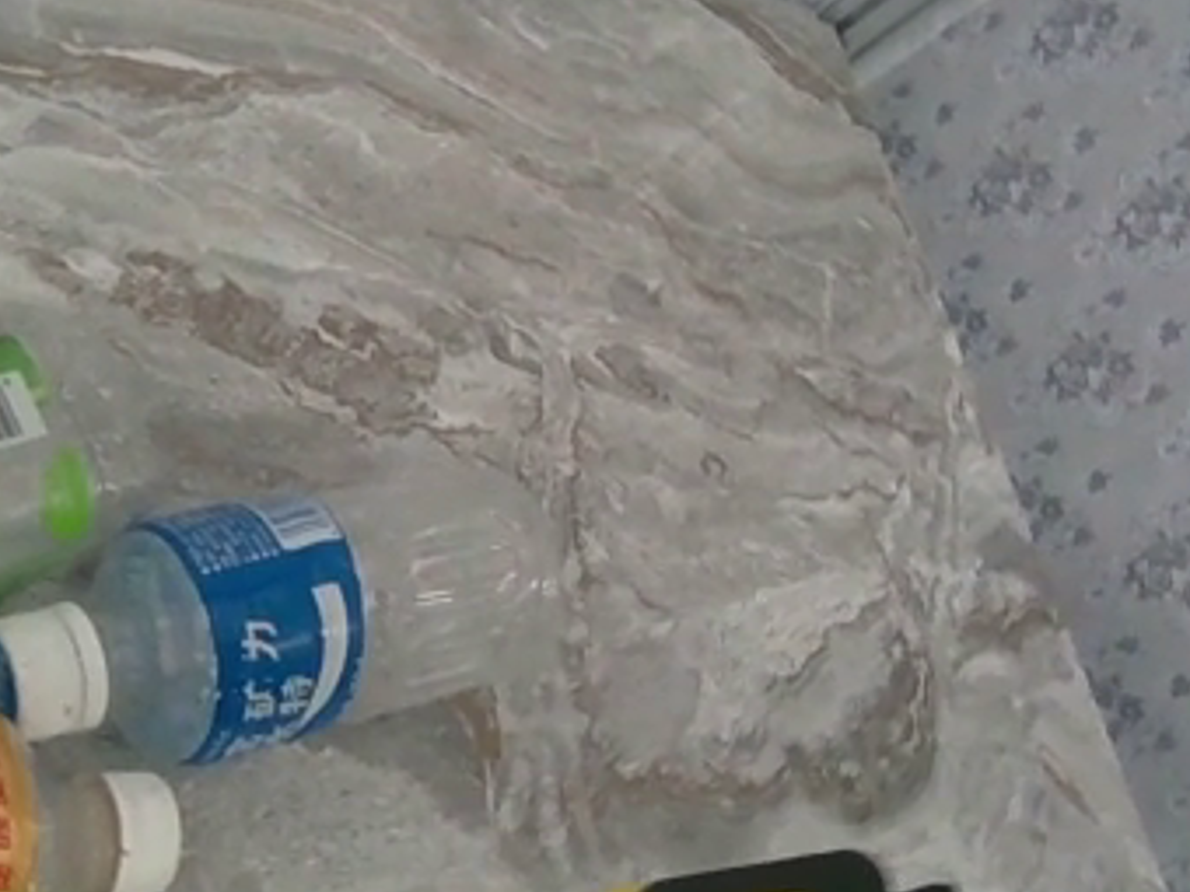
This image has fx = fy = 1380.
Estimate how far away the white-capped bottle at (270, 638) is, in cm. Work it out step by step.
Real size ≈ 6.0 cm
Opposite edges: (244, 506), (291, 739)
Size in pixels = sqrt((291 - 244)^2 + (739 - 506)^2) = 238 px
Distance from the camera = focal length * real size / size in pixels = 1380 * 6.0 / 238 = 34.8 cm
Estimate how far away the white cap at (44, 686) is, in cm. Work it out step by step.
Real size ≈ 2.8 cm
Opposite edges: (28, 614), (55, 733)
Size in pixels = sqrt((55 - 28)^2 + (733 - 614)^2) = 122 px
Distance from the camera = focal length * real size / size in pixels = 1380 * 2.8 / 122 = 31.7 cm
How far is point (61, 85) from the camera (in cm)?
43.5
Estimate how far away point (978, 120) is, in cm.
78.5
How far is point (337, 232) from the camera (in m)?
0.484
